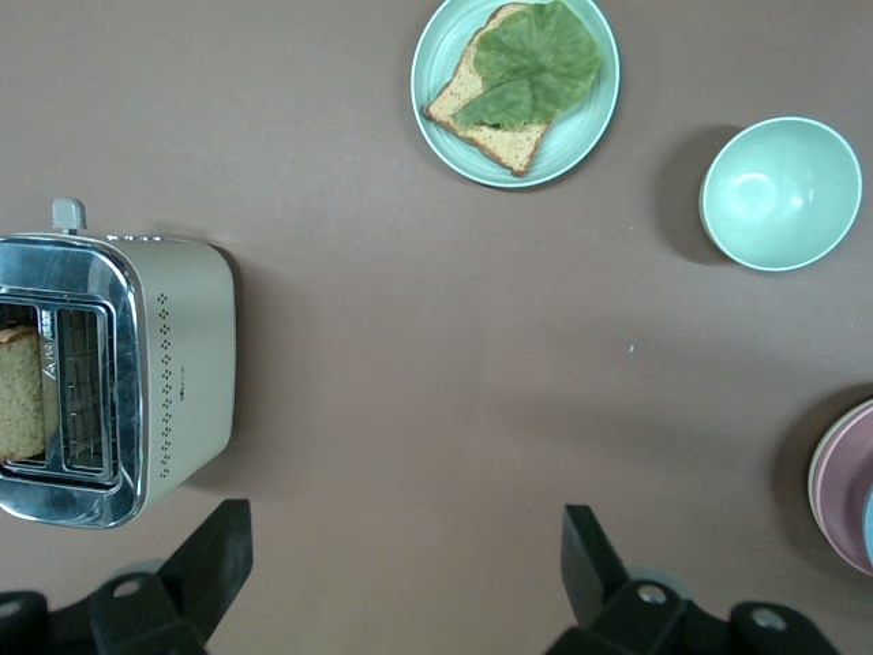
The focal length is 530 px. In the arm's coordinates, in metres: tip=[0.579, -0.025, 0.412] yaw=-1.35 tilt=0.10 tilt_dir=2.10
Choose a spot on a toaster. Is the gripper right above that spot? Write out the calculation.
Toaster: at (124, 375)
Spot straight below the gripper: (468, 345)
Gap right in the image ~ -0.272 m
Gap up in the image ~ 0.001 m
Image right, in the arm's axes = (cos(yaw), sin(yaw)) = (cos(-1.35), sin(-1.35)) = (0.219, -0.976)
Image up, in the arm's axes = (-sin(yaw), cos(yaw)) = (0.976, 0.219)
Move = gap right * image right + gap up * image up = -0.272 * (0.219, -0.976) + 0.001 * (0.976, 0.219) = (-0.059, 0.266) m
Goal = tip + move = (0.579, -0.025) + (-0.059, 0.266) = (0.520, 0.241) m
Length of the move = sqrt((-0.059)**2 + 0.266**2) = 0.272 m
Lined up (within 0.02 m)? 0.272 >= 0.02, so no
